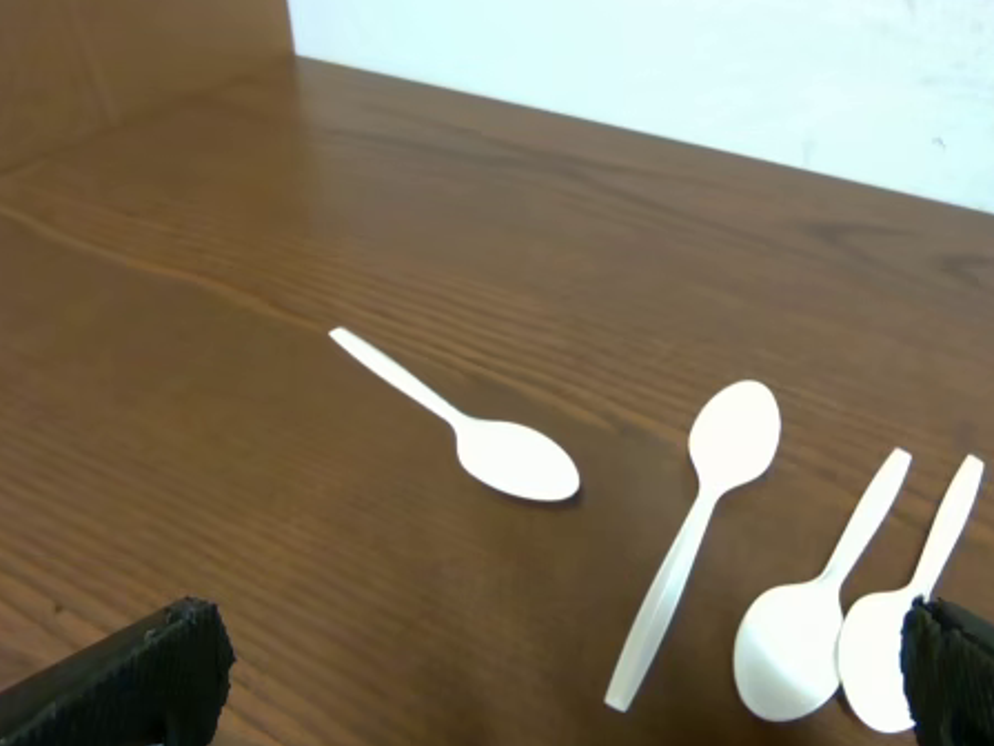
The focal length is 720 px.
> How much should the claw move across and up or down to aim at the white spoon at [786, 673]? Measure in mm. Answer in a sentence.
Before approaching the white spoon at [786, 673], the arm must first move 77 mm to the right and 118 mm down.
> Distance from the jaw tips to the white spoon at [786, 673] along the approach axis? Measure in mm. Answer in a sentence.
For the fingertips to be even with the white spoon at [786, 673], the arm must advance 101 mm.
